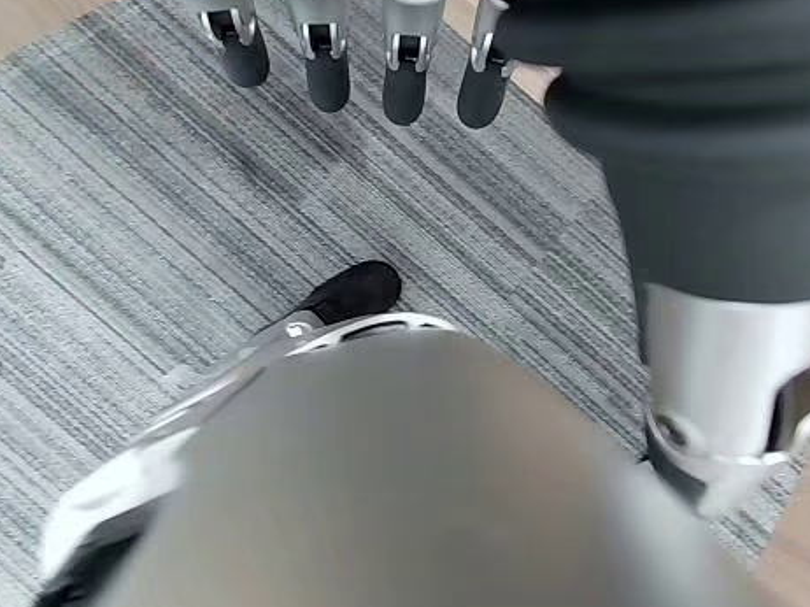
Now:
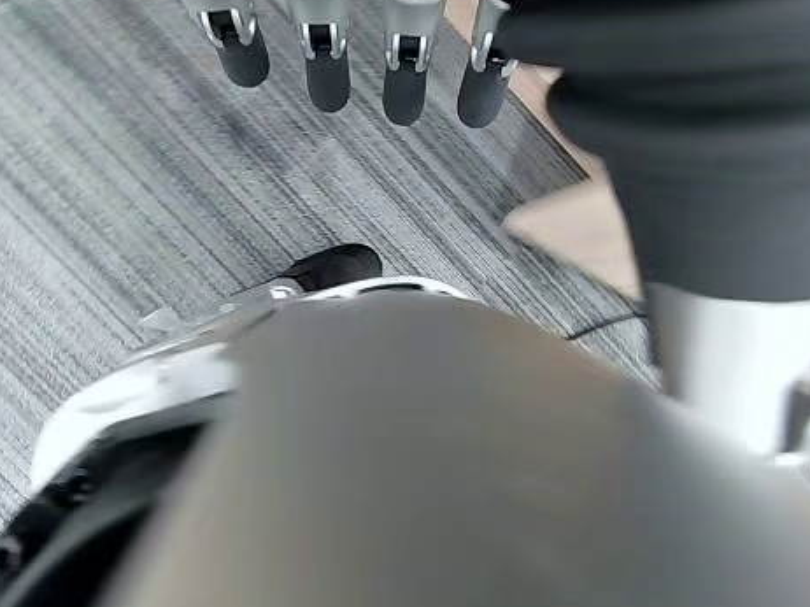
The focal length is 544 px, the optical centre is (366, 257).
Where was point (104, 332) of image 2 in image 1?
[140, 378]
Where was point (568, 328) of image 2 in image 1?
[607, 332]
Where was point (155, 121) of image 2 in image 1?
[168, 166]
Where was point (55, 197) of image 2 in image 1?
[81, 251]
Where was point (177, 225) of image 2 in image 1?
[201, 266]
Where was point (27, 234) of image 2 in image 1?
[59, 290]
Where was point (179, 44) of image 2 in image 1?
[185, 86]
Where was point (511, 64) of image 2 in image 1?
on the gripper
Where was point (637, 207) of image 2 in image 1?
on the gripper
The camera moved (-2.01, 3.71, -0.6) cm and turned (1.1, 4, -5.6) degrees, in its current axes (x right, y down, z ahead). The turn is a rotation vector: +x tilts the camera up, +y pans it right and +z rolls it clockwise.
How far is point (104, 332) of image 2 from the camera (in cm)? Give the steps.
Same point in image 1: (140, 378)
Lens distortion: small
With the camera's turn undone = (140, 378) rotated by (-1.1, -4, 5.6) degrees = (81, 368)
Disparity in y = 368 - 332 = 36 px
Pixels from centre = 368 - 257 = 111 px
Depth = (focal length * move down - pixels from centre * move ahead) / disparity = (544 * 3.71 - 111 * (-0.6)) / 36 = (2018.24 - (-66.6)) / 36 = 2084.84 / 36 = 57.9 cm
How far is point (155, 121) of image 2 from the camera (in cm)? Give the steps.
Same point in image 1: (168, 166)
Lens distortion: small
With the camera's turn undone = (168, 166) rotated by (-1.1, -4, 5.6) degrees = (134, 153)
Disparity in y = 153 - 121 = 32 px
Pixels from centre = 153 - 257 = -104 px
Depth = (focal length * move down - pixels from centre * move ahead) / disparity = (544 * 3.71 - (-104) * (-0.6)) / 32 = (2018.24 - 62.4) / 32 = 1955.84 / 32 = 61.1 cm
